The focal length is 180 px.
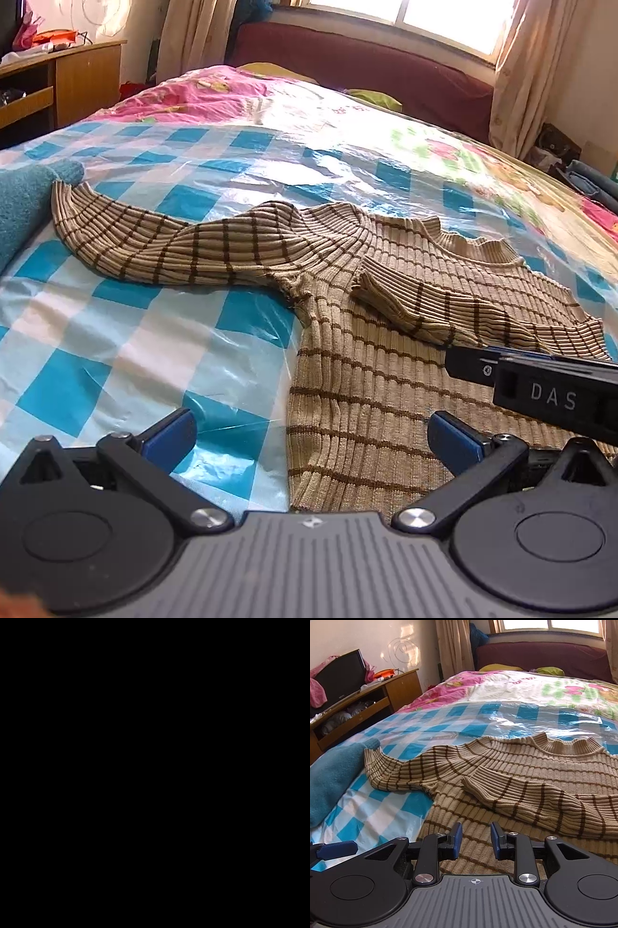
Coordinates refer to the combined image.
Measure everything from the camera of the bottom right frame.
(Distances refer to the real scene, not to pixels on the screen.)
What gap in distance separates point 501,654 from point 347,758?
81.14 inches

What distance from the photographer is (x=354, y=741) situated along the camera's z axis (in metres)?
0.573

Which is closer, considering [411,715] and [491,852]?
[491,852]

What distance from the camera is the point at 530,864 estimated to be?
0.061 meters

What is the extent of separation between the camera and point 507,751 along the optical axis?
341mm

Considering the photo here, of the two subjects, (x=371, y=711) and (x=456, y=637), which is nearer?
(x=371, y=711)

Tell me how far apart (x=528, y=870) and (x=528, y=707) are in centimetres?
47.3

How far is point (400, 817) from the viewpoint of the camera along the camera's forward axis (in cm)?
26.7

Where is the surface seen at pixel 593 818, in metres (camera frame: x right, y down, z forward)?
(0.152, 0.052, 0.164)

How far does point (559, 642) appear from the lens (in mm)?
1318

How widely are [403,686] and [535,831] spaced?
1.466 meters

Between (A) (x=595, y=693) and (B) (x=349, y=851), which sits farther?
(A) (x=595, y=693)

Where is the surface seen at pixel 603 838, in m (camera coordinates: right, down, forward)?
(0.171, 0.078, 0.156)

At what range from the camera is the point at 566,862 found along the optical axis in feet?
0.187

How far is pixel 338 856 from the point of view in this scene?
0.515ft

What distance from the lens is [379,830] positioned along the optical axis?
25.6 cm

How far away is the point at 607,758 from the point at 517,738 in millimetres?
189

